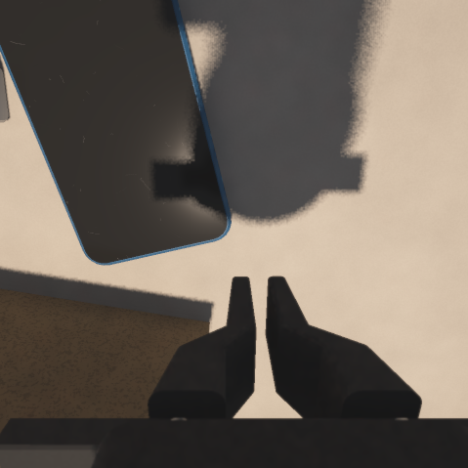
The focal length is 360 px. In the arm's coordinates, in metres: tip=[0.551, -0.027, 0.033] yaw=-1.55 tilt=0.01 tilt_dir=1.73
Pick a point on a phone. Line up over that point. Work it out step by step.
Phone: pixel (116, 121)
Where the gripper would land: (245, 222)
Offset right in the image ≈ -0.058 m
Offset up in the image ≈ 0.050 m
Image right, in the arm's axes = (cos(yaw), sin(yaw)) = (cos(-1.55), sin(-1.55)) = (0.021, -1.000)
Image up, in the arm's axes = (-sin(yaw), cos(yaw)) = (1.000, 0.021)
Move = offset right × image right + offset up × image up = -0.058 × (0.021, -1.000) + 0.050 × (1.000, 0.021) = (0.049, 0.059) m
Target = tip + move = (0.551, -0.027) + (0.049, 0.059) = (0.600, 0.032) m
Distance to move = √(0.049² + 0.059²) = 0.077 m
Lined up before the move (within 0.02 m)? 0.077 ≥ 0.02, so no
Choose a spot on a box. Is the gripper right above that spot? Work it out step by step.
Box: pixel (23, 365)
Where the gripper would land: (245, 222)
Offset right in the image ≈ -0.094 m
Offset up in the image ≈ -0.045 m
Image right, in the arm's axes = (cos(yaw), sin(yaw)) = (cos(-1.55), sin(-1.55)) = (0.021, -1.000)
Image up, in the arm's axes = (-sin(yaw), cos(yaw)) = (1.000, 0.021)
Move = offset right × image right + offset up × image up = -0.094 × (0.021, -1.000) + (-0.045) × (1.000, 0.021) = (-0.047, 0.093) m
Target = tip + move = (0.551, -0.027) + (-0.047, 0.093) = (0.504, 0.066) m
Distance to move = √((-0.047)² + 0.093²) = 0.104 m
Lined up (within 0.02 m)? 0.104 ≥ 0.02, so no
